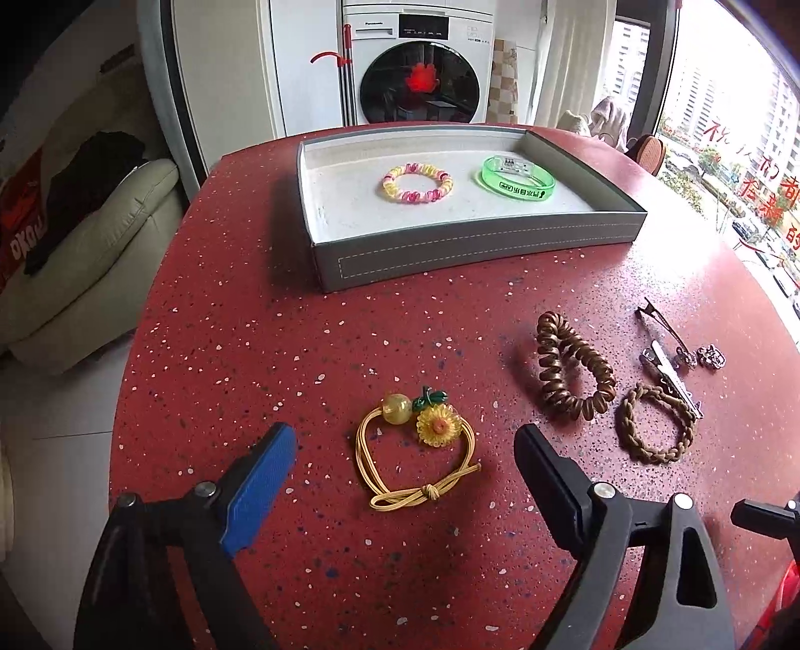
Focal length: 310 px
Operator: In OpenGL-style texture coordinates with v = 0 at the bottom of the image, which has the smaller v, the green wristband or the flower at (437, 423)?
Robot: the flower
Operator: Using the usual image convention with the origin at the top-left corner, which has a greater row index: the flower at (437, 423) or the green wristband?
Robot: the flower
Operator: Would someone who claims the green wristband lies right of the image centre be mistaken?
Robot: no
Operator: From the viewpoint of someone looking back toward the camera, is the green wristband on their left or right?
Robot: left
